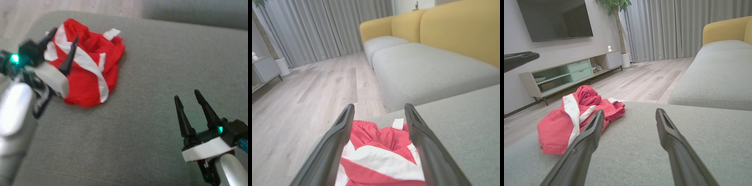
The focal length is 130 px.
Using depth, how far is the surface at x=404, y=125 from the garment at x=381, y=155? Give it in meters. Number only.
0.13
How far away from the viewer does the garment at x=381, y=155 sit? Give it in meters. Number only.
0.19
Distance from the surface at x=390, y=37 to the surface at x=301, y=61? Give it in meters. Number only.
2.55
